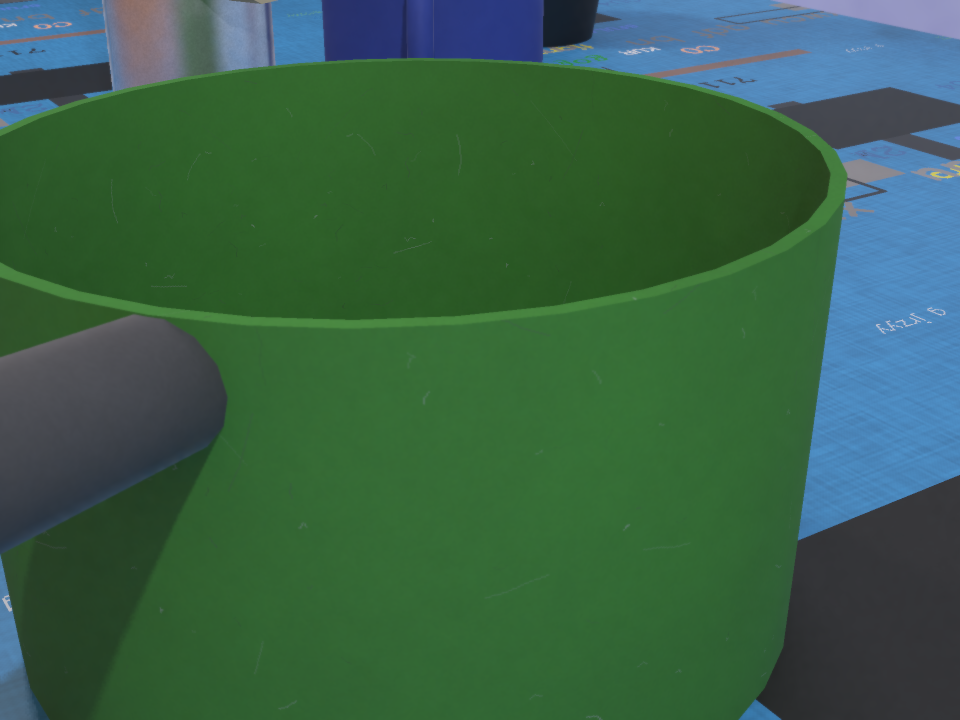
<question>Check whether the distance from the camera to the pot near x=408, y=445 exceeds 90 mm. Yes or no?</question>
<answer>Yes</answer>
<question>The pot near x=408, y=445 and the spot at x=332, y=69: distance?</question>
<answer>166 mm</answer>
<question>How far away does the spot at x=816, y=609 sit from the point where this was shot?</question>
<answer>288 mm</answer>
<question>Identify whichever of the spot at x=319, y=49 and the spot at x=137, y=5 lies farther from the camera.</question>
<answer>The spot at x=319, y=49</answer>
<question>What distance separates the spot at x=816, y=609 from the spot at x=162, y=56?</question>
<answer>253 mm</answer>
